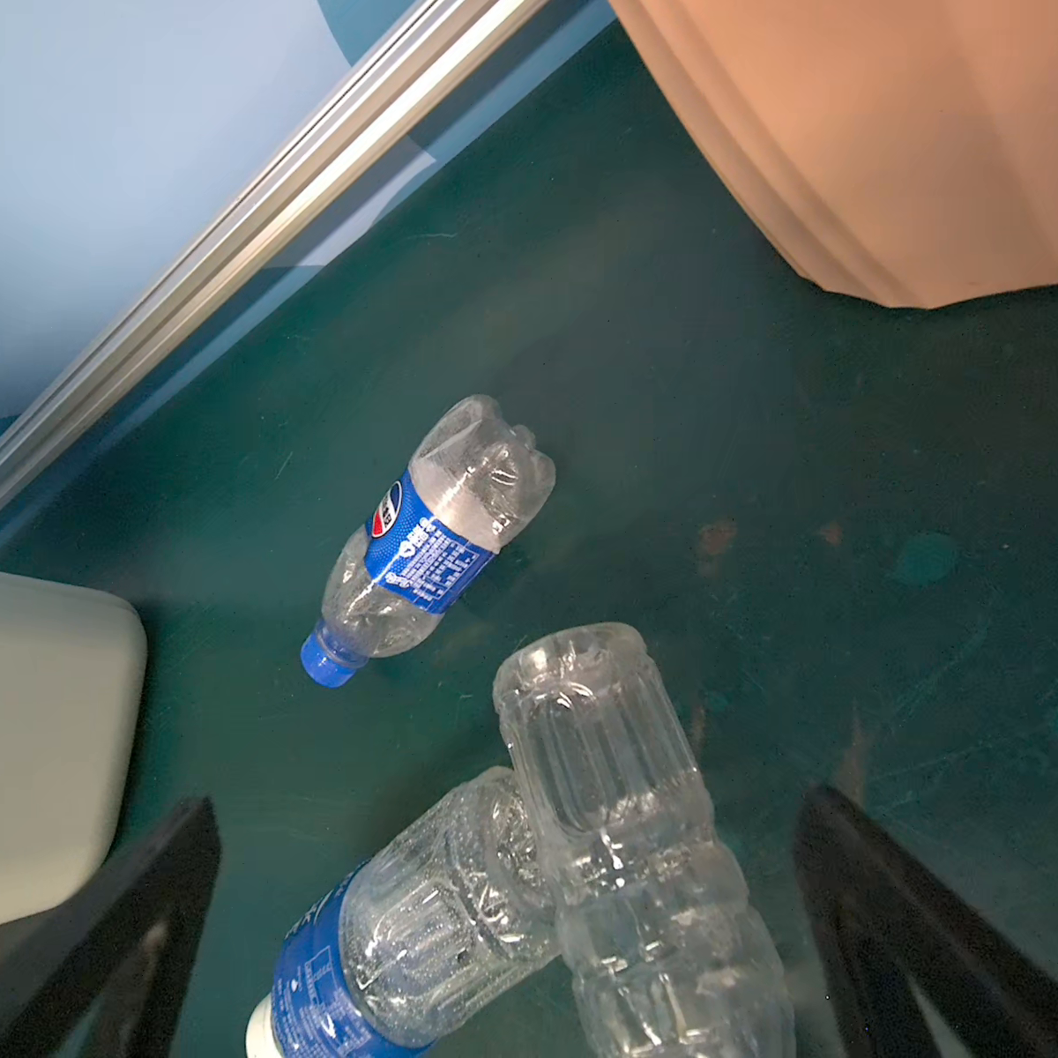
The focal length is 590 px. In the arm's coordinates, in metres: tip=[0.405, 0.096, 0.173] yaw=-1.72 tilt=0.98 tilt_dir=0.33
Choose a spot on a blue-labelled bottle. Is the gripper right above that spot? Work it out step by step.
Blue-labelled bottle: pixel (475, 487)
Going straight down, the gripper lands at: (728, 764)
Error right in the image ≈ -0.078 m
Error up in the image ≈ 0.104 m
Image right, in the arm's axes = (cos(yaw), sin(yaw)) = (cos(-1.72), sin(-1.72)) = (-0.149, -0.989)
Image up, in the arm's axes = (-sin(yaw), cos(yaw)) = (0.989, -0.149)
Move = error right * image right + error up * image up = -0.078 * (-0.149, -0.989) + 0.104 * (0.989, -0.149) = (0.114, 0.062) m
New position = tip + move = (0.405, 0.096) + (0.114, 0.062) = (0.519, 0.158) m
Distance to move = sqrt(0.114^2 + 0.062^2) = 0.130 m
Lined up (within 0.02 m)? 0.130 >= 0.02, so no
